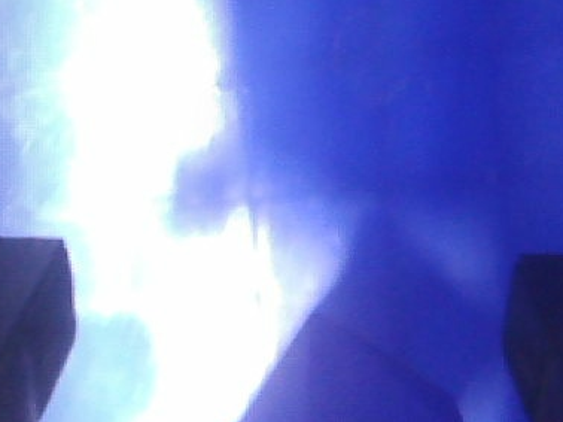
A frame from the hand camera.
Q: camera to the spot at pixel <529, 291> distance pls
[m]
A: Roughly 0.10 m
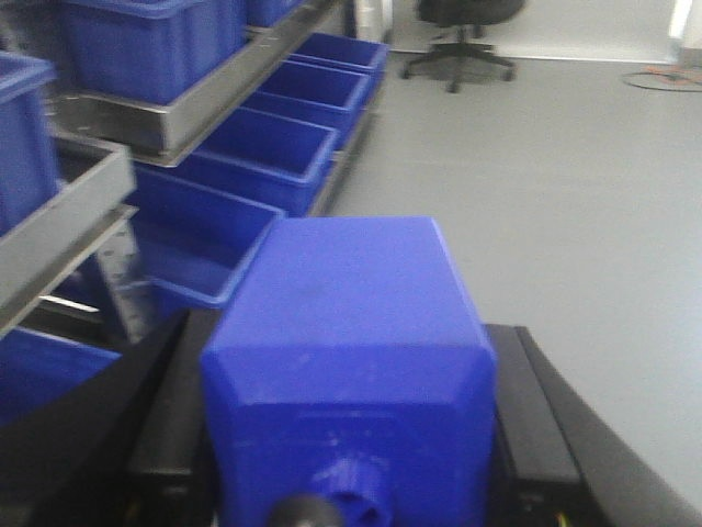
Q: camera to the spot at pixel <444, 198> distance pls
[m]
A: Roughly 2.06 m
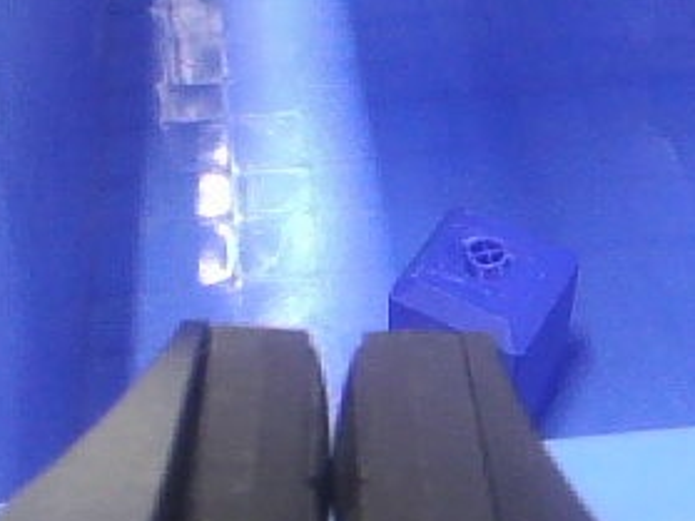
Q: camera to the spot at pixel <671, 335> distance pls
[m]
A: Roughly 0.45 m
